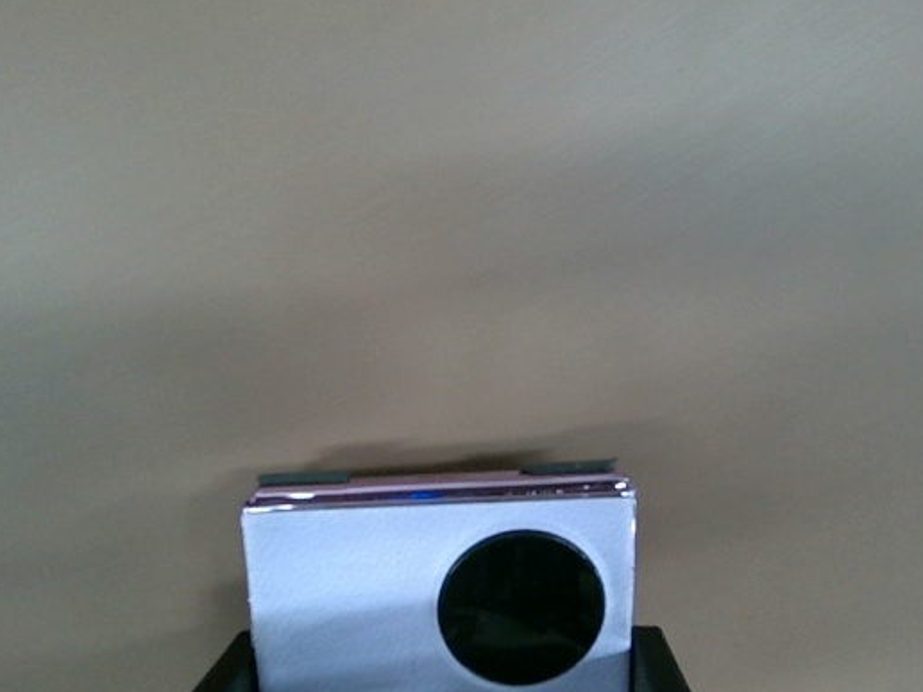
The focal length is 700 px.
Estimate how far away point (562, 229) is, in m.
0.148
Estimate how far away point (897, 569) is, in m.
0.188
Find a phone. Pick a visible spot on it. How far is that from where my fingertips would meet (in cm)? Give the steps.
Where the fingertips would meet: at (452, 650), depth ≈ 16.4 cm
Phone: at (444, 614), depth ≈ 13.2 cm
Forward = object depth - fingertip depth = 13.2 - 16.4 = -3.2 cm
Right of the fingertips ≈ 0.1 cm
Down from the fingertips ≈ -1.9 cm
Straight-line distance = √(forward² + right² + down²) = √((-3.2)² + 0.1² + (-1.9)²) = 3.7 cm
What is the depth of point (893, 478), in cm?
18.1
